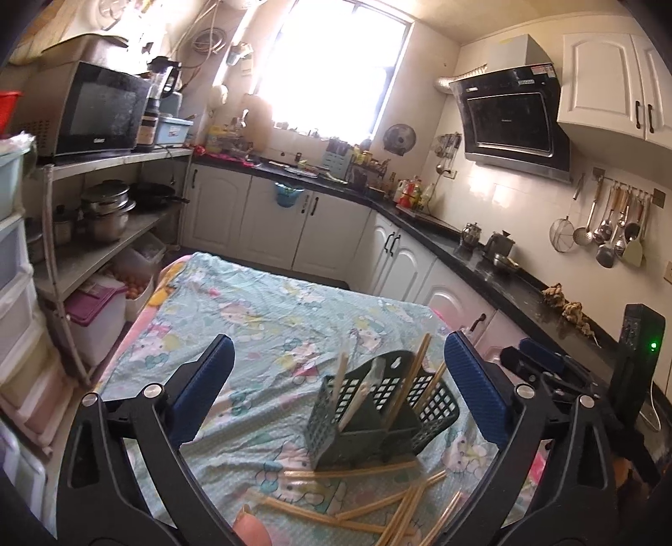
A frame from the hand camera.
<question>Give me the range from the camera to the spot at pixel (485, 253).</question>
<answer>about 115.6 cm</answer>
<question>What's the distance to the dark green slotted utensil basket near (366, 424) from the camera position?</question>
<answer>about 26.0 cm</answer>
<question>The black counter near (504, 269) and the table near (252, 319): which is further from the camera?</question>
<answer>the black counter</answer>
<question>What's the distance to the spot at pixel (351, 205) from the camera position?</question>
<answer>about 168.7 cm</answer>
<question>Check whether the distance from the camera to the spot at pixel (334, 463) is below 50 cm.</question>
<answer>yes</answer>
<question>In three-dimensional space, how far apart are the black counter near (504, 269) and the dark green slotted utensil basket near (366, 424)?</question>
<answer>about 100.0 cm</answer>
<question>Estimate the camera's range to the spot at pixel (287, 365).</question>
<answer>about 41.1 cm</answer>
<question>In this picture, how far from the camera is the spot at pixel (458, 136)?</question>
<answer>about 172.8 cm</answer>
